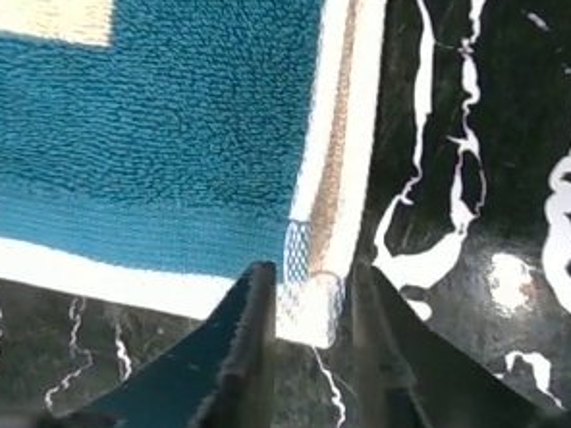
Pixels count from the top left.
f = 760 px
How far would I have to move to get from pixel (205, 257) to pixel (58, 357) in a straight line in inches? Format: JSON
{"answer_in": 2.5}
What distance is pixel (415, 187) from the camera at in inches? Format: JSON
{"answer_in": 6.7}
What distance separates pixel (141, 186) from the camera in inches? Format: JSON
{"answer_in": 6.9}
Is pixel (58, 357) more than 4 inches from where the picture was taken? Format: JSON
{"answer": true}
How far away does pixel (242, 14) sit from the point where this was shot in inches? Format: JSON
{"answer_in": 6.1}
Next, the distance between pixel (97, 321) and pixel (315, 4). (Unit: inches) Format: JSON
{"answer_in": 4.2}
